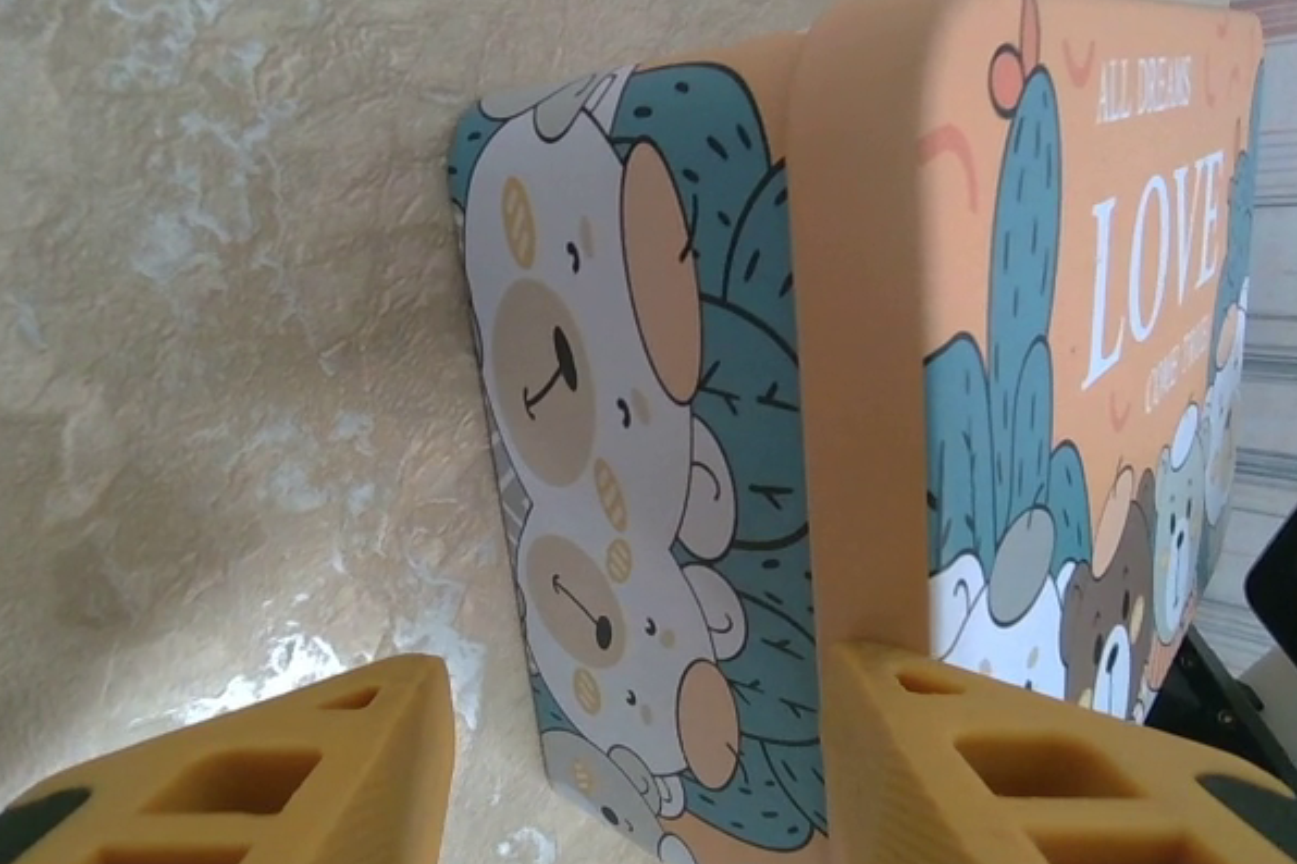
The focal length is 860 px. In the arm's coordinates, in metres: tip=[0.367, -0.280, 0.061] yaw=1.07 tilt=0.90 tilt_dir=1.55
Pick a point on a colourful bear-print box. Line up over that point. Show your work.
Colourful bear-print box: pixel (908, 253)
Going straight down, the gripper lands at: (403, 597)
Gap right in the picture ~ 0.004 m
Gap up in the picture ~ 0.047 m
Picture right, in the arm's axes = (cos(yaw), sin(yaw)) = (cos(1.07), sin(1.07)) = (0.480, 0.877)
Picture up, in the arm's axes = (-sin(yaw), cos(yaw)) = (-0.877, 0.480)
Move = gap right * picture right + gap up * picture up = 0.004 * (0.480, 0.877) + 0.047 * (-0.877, 0.480) = (-0.039, 0.026) m
Goal = tip + move = (0.367, -0.280) + (-0.039, 0.026) = (0.328, -0.254) m
Length of the move = sqrt((-0.039)**2 + 0.026**2) = 0.047 m
Lined up already (within 0.02 m)? 0.047 >= 0.02, so no
